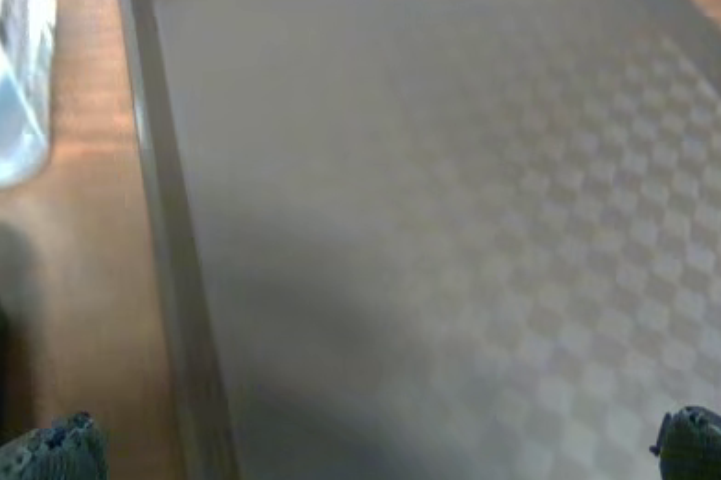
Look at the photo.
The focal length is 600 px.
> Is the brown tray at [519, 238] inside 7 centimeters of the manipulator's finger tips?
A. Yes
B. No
B.
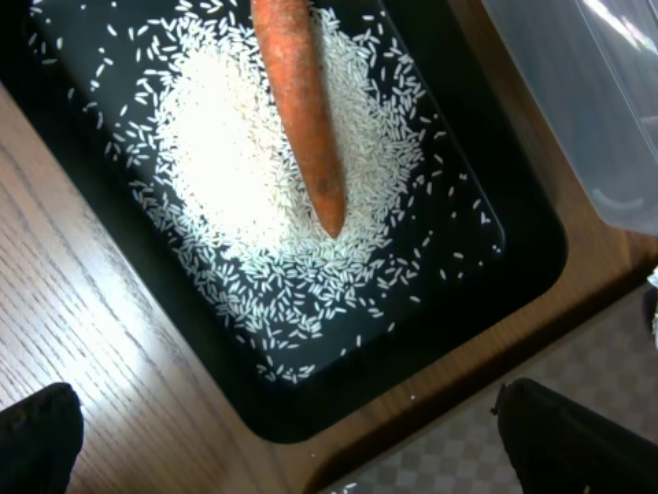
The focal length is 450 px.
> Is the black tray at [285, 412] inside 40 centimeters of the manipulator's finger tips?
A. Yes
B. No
A.
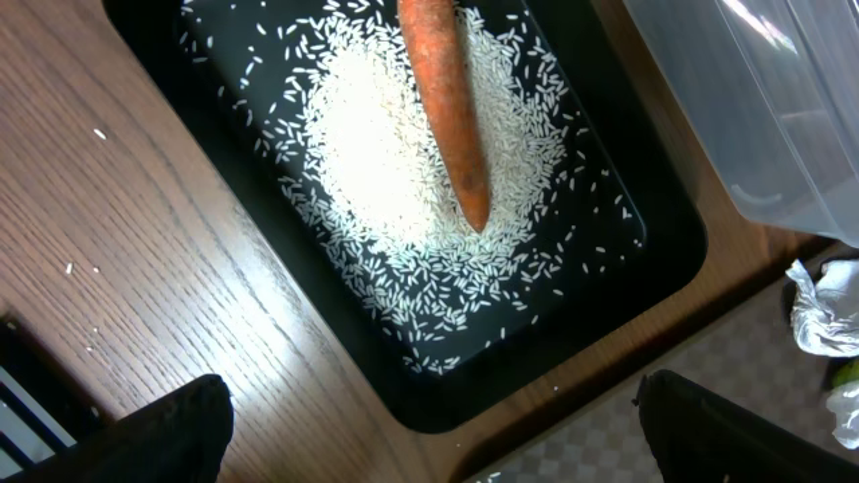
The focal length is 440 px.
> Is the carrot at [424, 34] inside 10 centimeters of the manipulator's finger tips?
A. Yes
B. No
B.
